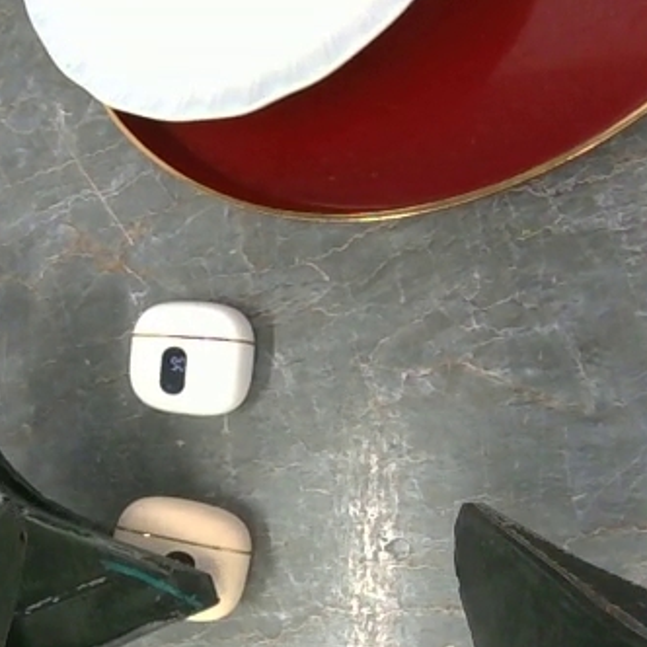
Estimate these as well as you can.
can u tell if the white charging case at (188, 531) is left or right of gripper
left
What lateral offset do the fingertips have to make up to be aligned with the red tray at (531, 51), in meters?
right 0.100
In the direction the fingers point, how far is the white charging case at (188, 531) ahead of the jaws, in meters? Digits only.
0.077
What's the z-distance of the red tray from the camera, in meters? Digits only.
0.258
